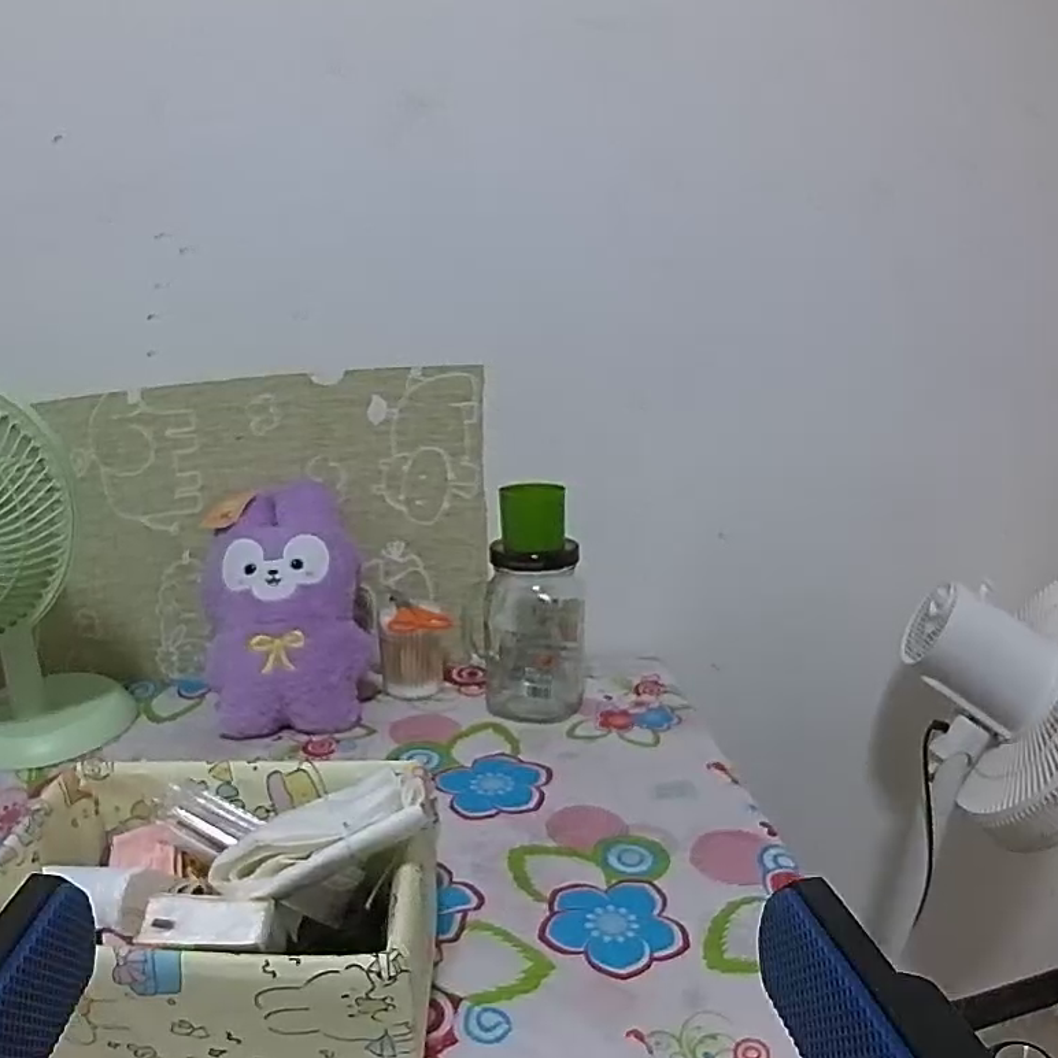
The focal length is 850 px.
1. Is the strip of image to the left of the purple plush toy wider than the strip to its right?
No.
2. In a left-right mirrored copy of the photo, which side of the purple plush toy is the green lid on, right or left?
Left.
